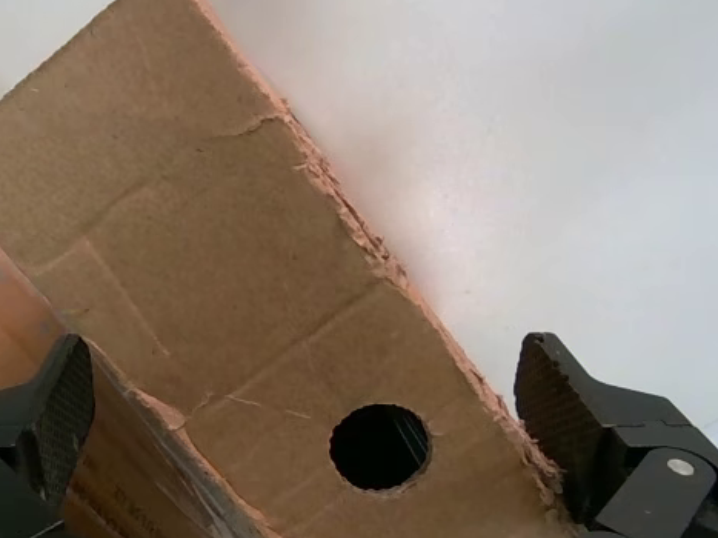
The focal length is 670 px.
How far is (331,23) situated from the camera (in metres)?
0.294

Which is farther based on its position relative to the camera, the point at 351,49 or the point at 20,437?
the point at 351,49

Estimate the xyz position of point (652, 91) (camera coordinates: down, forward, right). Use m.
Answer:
(-0.079, 0.332, 0.130)

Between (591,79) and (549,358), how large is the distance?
8.29 inches

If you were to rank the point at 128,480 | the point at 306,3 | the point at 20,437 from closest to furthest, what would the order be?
the point at 20,437
the point at 128,480
the point at 306,3

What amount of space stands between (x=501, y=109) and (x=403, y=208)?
6.1 cm

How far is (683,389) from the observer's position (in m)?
0.406

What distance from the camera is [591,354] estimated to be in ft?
1.272

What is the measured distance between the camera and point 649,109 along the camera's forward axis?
0.335m

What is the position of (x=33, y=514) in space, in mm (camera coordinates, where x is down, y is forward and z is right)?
(34, 86, -46)

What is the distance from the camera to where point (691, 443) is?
0.399ft

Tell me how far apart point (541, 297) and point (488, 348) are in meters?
0.038

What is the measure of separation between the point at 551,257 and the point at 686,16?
118 millimetres

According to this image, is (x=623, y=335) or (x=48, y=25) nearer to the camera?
(x=48, y=25)

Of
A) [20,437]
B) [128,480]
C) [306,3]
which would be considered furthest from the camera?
[306,3]

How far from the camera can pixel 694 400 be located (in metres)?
0.410

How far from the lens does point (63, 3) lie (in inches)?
10.64

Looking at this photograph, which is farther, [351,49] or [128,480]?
[351,49]

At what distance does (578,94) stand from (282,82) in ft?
0.440

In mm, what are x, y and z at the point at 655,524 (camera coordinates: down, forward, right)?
(35, 96, 40)

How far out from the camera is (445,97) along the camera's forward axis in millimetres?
315

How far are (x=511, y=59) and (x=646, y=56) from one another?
6.1 centimetres

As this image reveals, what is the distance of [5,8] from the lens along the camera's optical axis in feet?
0.872
